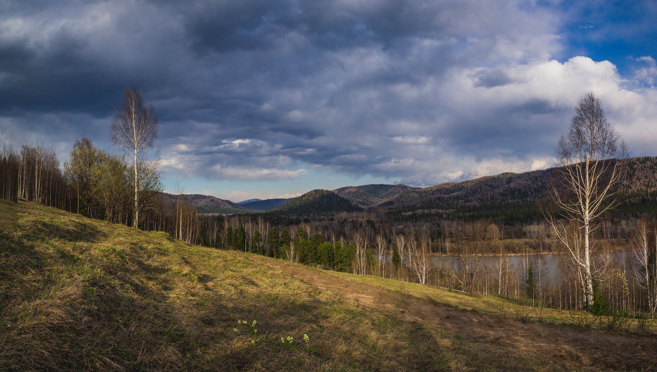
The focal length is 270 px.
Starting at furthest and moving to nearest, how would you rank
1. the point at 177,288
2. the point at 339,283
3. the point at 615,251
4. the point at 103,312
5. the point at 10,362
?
the point at 615,251
the point at 339,283
the point at 177,288
the point at 103,312
the point at 10,362

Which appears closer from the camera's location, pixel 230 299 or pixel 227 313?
pixel 227 313

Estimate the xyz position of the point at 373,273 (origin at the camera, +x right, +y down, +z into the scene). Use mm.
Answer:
(9631, 18849, 58812)

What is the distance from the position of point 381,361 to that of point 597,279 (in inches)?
679

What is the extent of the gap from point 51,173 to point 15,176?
8.63m

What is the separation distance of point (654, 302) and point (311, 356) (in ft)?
151

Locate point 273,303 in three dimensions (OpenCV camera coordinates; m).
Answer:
(-2.03, 4.34, 10.03)

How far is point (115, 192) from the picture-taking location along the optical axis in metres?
28.5

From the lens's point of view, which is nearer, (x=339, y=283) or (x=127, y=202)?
(x=339, y=283)

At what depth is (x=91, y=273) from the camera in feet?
23.4

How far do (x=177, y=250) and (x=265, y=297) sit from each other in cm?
793

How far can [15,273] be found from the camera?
19.5ft

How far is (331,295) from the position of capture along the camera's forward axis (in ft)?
45.3

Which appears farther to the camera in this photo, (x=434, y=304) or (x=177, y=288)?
(x=434, y=304)

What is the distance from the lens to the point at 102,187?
2778 centimetres

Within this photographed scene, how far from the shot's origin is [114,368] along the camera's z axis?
13.9ft

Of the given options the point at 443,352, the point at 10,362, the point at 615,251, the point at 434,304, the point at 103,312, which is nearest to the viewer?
the point at 10,362

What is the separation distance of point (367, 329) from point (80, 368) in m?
7.11

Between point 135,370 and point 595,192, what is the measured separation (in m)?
23.5

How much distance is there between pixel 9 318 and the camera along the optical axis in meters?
4.55

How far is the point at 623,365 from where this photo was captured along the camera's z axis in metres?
6.76

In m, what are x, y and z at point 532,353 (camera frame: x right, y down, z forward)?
(5.75, 4.72, 7.66)

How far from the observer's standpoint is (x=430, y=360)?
6.82 meters
